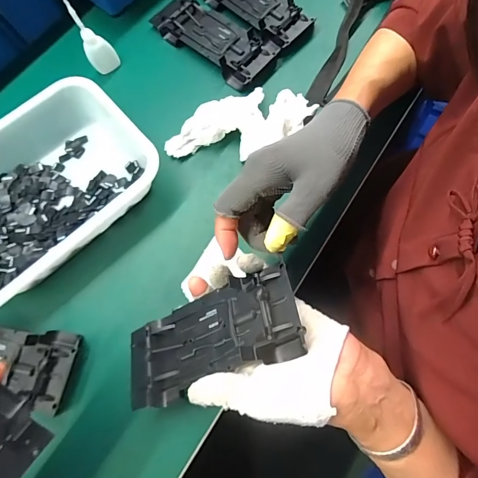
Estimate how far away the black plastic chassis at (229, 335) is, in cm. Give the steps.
Edge pixels: (130, 366), (296, 305)
True size ≈ 15.3 cm
Size in pixels = √((296 - 130)² + (366 - 305)²) = 177 px
Focal length ≈ 360 px
Depth = focal length · true size / size in pixels = 360 · 15.3 / 177 = 31.1 cm
